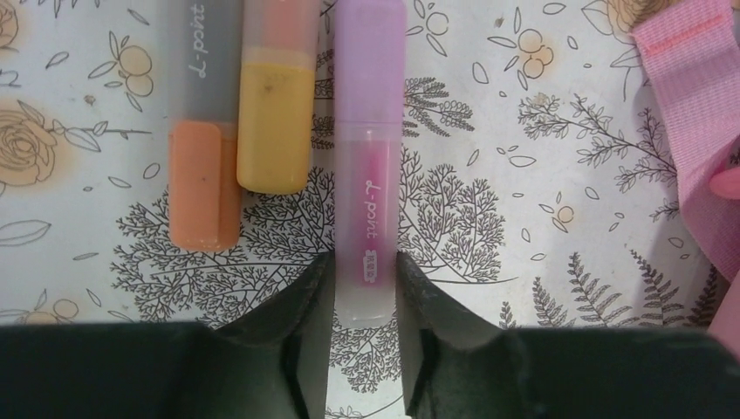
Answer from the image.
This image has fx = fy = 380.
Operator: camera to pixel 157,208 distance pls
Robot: That's 13.8 centimeters.
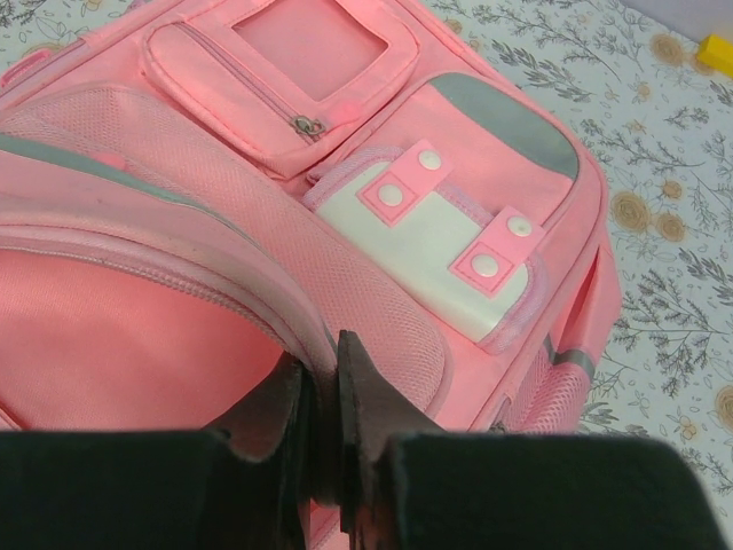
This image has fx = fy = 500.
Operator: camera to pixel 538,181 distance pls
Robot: That's 30.0 centimeters.
